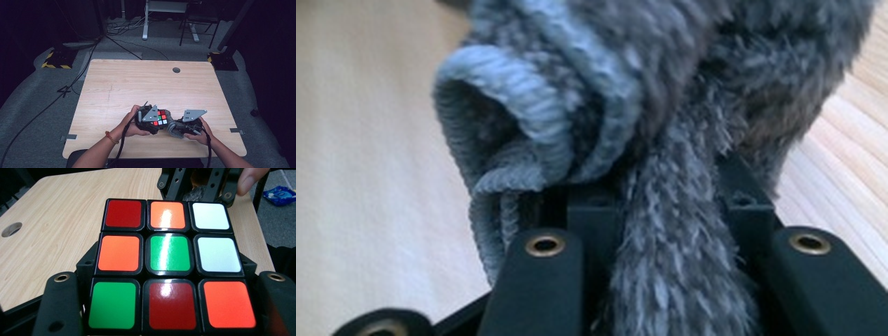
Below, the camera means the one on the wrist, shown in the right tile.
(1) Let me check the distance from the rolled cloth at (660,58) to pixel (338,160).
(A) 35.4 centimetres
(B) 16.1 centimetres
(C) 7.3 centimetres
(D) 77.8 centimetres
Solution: (B) 16.1 centimetres
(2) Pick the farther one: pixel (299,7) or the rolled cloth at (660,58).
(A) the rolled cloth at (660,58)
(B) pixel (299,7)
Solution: (B) pixel (299,7)
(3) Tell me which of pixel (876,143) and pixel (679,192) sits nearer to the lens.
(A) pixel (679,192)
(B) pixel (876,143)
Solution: (A) pixel (679,192)
